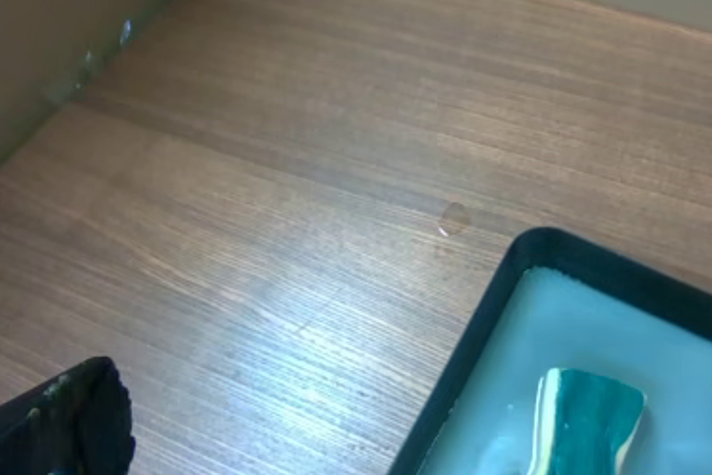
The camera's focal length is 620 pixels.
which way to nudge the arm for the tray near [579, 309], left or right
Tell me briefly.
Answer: Aligning the TCP with the tray near [579, 309] requires a shift to the right.
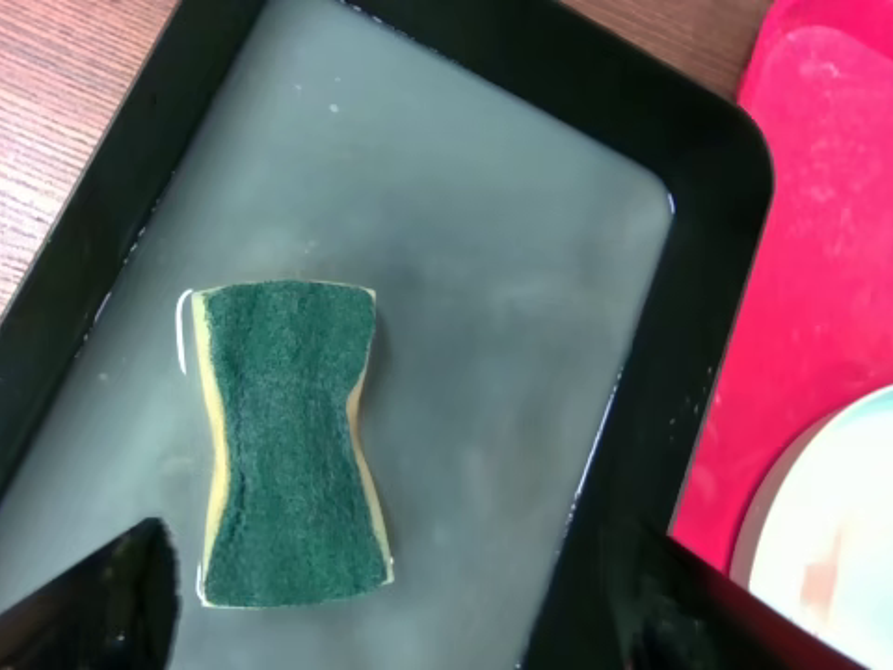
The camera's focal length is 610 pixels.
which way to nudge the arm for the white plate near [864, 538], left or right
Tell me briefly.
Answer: Aligning the TCP with the white plate near [864, 538] requires a shift to the right.
